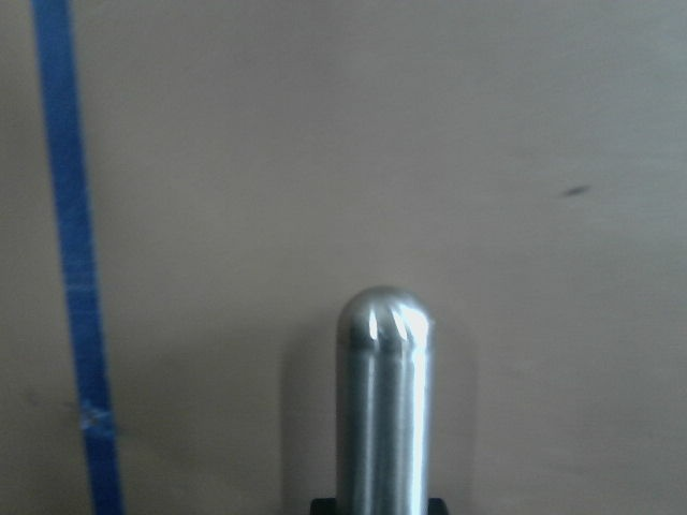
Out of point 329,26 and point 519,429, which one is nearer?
point 329,26

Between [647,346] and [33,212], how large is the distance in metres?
0.178

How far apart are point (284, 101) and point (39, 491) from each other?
0.144 m

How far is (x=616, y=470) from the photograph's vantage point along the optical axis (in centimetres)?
15.6

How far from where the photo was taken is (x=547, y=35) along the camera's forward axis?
0.125 metres

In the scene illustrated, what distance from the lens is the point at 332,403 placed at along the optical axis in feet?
0.494

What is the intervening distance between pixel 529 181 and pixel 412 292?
4.4 centimetres

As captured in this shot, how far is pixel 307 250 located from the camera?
0.456 ft

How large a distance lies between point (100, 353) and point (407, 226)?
9.7 centimetres

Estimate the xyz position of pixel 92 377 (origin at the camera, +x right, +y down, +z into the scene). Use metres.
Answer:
(-0.075, 0.035, 0.148)

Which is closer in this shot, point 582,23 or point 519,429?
point 582,23

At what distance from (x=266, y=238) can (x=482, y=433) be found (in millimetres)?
88

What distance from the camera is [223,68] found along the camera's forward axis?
0.128 meters

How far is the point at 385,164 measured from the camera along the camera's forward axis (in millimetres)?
133

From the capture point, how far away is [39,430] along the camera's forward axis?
15.3 centimetres

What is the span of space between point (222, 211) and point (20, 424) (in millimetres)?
93

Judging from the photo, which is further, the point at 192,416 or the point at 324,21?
the point at 192,416

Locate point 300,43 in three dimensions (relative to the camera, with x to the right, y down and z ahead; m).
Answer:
(-0.011, -0.055, 0.126)

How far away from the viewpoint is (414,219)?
13.7 centimetres

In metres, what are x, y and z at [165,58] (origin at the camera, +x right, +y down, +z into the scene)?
(-0.045, -0.051, 0.127)

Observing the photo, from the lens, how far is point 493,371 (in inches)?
5.82
